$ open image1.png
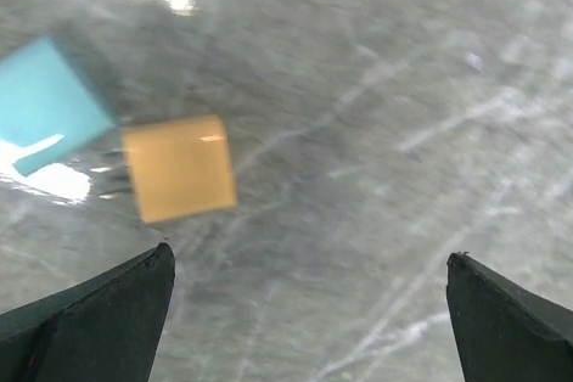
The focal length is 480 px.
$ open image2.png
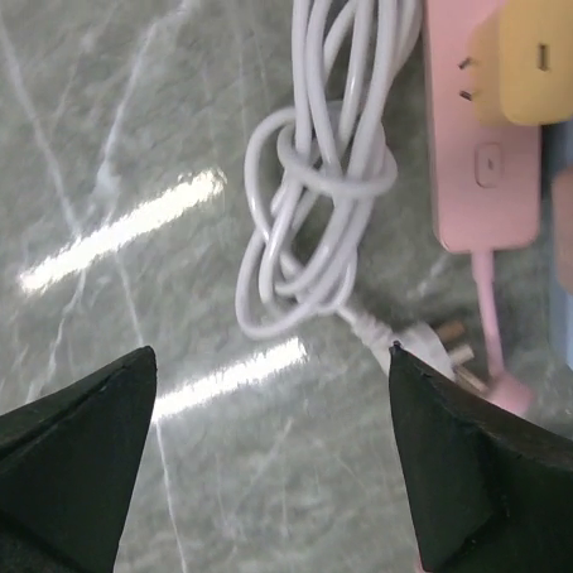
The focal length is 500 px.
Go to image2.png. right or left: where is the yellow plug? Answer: right
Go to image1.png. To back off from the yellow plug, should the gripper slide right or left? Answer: right
